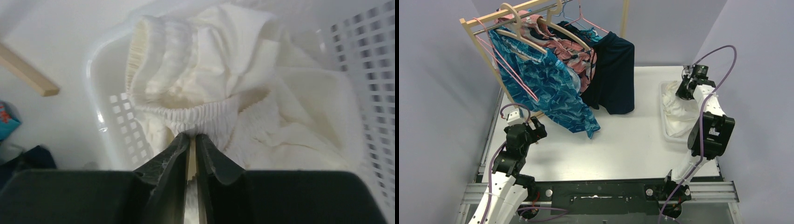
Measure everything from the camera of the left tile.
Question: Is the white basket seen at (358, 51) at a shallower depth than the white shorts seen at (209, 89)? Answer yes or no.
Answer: no

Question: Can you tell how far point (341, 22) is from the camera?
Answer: ~20.8 centimeters

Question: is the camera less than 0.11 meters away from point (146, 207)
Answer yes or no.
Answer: yes

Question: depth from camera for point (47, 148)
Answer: ~33.5 centimeters

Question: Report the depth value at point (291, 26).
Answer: ~22.9 centimeters

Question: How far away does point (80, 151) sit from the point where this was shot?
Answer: ~32.4 centimeters

